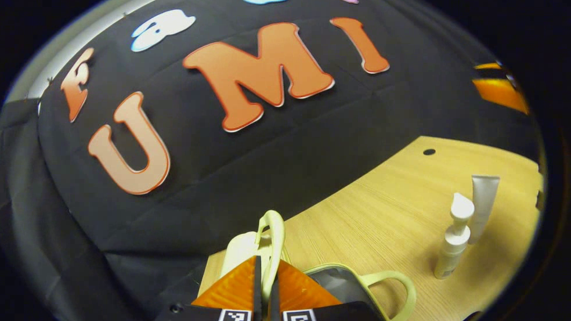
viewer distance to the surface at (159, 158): 48.5 centimeters
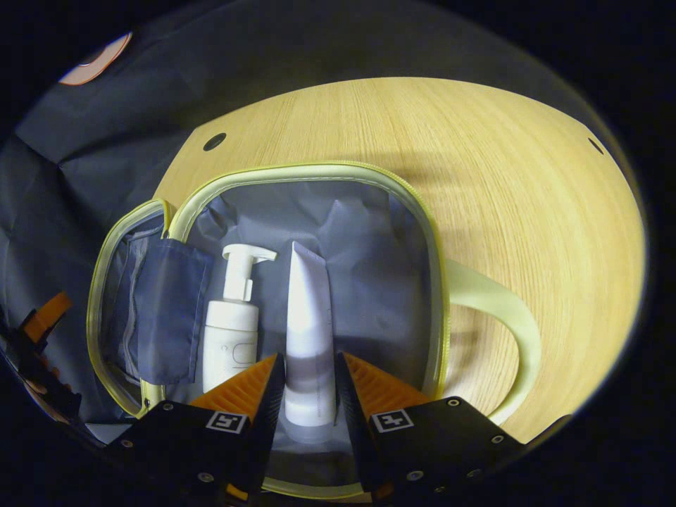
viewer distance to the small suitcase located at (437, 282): 11.4 centimeters
